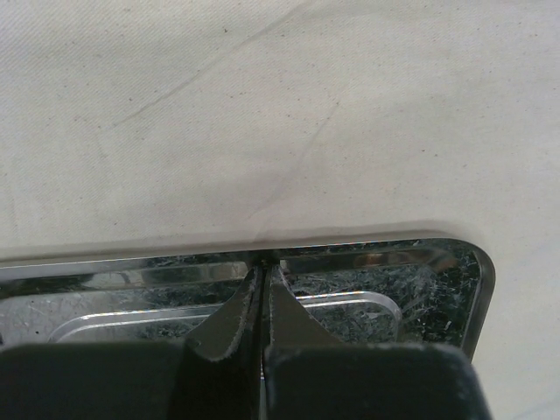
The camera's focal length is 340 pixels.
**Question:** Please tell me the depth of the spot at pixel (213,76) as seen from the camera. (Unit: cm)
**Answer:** 11.2 centimetres

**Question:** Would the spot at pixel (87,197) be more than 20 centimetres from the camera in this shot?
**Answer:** No

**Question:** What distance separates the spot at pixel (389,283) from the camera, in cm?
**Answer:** 15.9 centimetres

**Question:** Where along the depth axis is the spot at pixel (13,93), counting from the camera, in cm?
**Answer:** 10.6 centimetres

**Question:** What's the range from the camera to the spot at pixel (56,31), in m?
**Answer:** 0.101 metres

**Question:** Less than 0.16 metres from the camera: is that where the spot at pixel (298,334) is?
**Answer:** Yes

